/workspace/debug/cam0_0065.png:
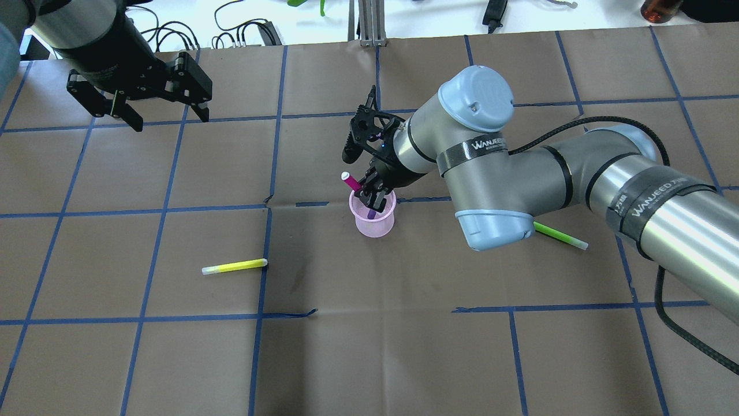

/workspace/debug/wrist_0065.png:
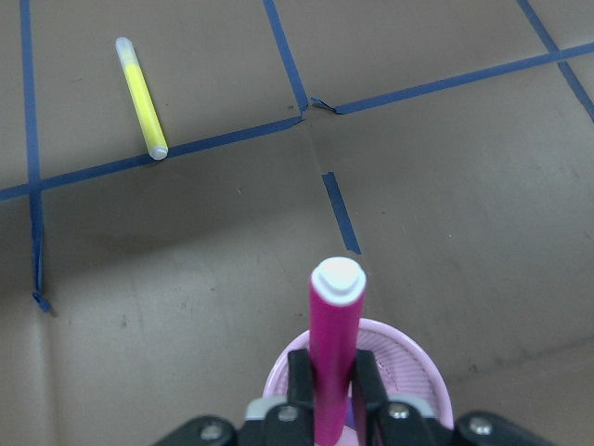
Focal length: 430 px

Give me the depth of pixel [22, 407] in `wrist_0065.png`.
I'd say 11.7 in.

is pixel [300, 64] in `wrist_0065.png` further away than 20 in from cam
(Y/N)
N.

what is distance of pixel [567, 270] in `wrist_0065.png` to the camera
Maybe 12.7 in.

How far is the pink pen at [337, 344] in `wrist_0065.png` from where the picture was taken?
Roughly 5.1 in from the viewpoint.

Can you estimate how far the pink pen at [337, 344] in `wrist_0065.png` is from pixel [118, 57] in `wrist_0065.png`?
Looks like 15.2 in.

